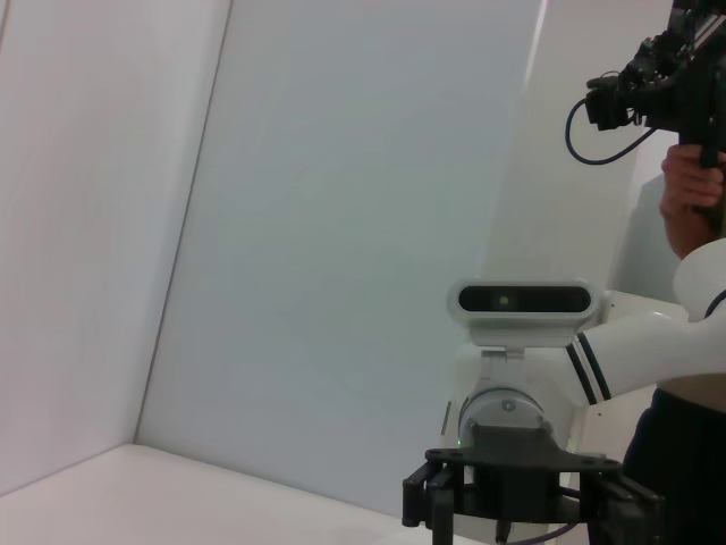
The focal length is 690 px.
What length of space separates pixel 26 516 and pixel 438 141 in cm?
59.9

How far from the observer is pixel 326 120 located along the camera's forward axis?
888 mm

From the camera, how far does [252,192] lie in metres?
0.895

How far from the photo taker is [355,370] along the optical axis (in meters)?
0.847

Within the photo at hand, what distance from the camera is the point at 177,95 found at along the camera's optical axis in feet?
2.766

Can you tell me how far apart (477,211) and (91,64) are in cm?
45.2

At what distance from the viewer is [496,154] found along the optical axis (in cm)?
83.9

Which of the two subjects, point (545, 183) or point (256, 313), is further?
point (545, 183)

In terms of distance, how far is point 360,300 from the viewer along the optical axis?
853mm

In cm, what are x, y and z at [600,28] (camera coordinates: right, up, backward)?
(81.7, 82.2, -232.5)

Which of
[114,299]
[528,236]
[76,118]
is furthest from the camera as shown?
[528,236]

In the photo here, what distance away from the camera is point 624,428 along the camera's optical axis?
70.08 inches

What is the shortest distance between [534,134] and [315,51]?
155.1 cm

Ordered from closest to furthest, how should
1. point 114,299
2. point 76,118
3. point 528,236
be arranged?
point 76,118 < point 114,299 < point 528,236

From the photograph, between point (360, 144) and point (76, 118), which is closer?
point (76, 118)

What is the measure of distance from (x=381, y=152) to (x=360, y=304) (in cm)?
19.3

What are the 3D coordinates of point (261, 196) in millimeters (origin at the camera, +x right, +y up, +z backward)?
(-121, 101, -892)

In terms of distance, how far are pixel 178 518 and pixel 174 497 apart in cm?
5.0

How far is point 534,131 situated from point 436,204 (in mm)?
1595

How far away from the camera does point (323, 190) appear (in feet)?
2.877

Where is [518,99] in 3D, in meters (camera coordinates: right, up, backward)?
(0.198, 0.214, -0.843)

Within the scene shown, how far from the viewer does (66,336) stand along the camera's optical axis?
0.707m
